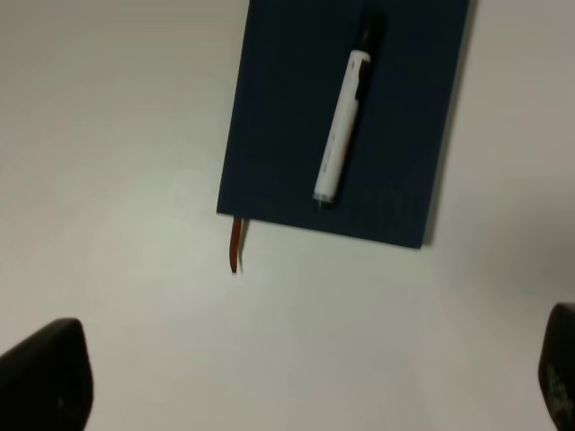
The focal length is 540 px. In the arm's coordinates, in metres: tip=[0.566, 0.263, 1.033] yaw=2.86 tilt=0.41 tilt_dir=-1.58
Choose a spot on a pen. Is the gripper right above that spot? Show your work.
Pen: pixel (341, 130)
Where the gripper would land: (340, 255)
Gap right in the image ≈ 0.002 m
Gap up in the image ≈ 0.087 m
Image right, in the arm's axes = (cos(yaw), sin(yaw)) = (cos(2.86), sin(2.86)) = (-0.961, 0.278)
Image up, in the arm's axes = (-sin(yaw), cos(yaw)) = (-0.278, -0.961)
Move = gap right * image right + gap up * image up = 0.002 * (-0.961, 0.278) + 0.087 * (-0.278, -0.961) = (-0.026, -0.083) m
Goal = tip + move = (0.566, 0.263) + (-0.026, -0.083) = (0.540, 0.180) m
Distance to move = sqrt((-0.026)^2 + (-0.083)^2) = 0.087 m
Lined up (within 0.02 m)? 0.087 >= 0.02, so no
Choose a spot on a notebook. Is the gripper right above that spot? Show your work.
Notebook: pixel (283, 135)
Where the gripper would land: (340, 255)
Gap right in the image ≈ -0.040 m
Gap up in the image ≈ 0.087 m
Image right, in the arm's axes = (cos(yaw), sin(yaw)) = (cos(2.86), sin(2.86)) = (-0.961, 0.278)
Image up, in the arm's axes = (-sin(yaw), cos(yaw)) = (-0.278, -0.961)
Move = gap right * image right + gap up * image up = -0.040 * (-0.961, 0.278) + 0.087 * (-0.278, -0.961) = (0.014, -0.095) m
Goal = tip + move = (0.566, 0.263) + (0.014, -0.095) = (0.580, 0.168) m
Distance to move = sqrt(0.014^2 + (-0.095)^2) = 0.096 m
Lined up (within 0.02 m)? 0.096 >= 0.02, so no
